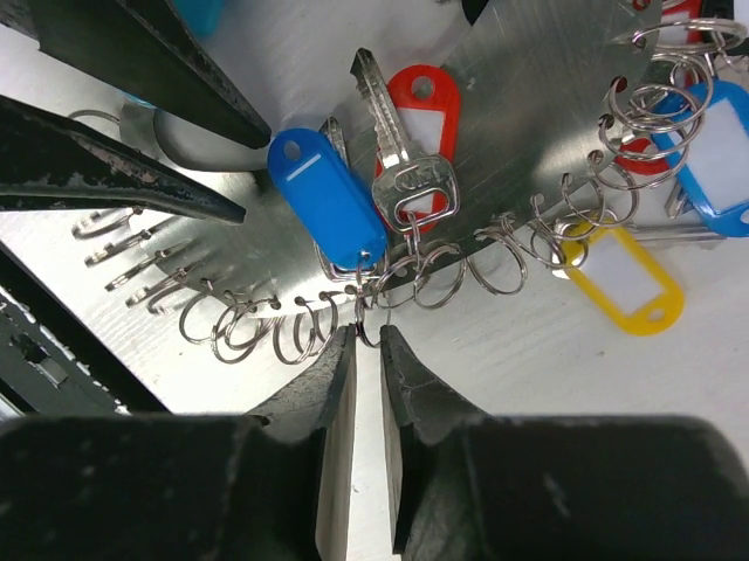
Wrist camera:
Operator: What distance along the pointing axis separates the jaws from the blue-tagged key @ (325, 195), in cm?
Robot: 2.7 centimetres
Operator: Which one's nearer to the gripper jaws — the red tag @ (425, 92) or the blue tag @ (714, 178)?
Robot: the red tag
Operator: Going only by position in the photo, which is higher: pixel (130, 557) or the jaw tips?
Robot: the jaw tips
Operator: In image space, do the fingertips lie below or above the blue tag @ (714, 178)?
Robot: below
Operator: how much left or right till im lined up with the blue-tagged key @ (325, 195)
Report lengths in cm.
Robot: left 1.3 centimetres
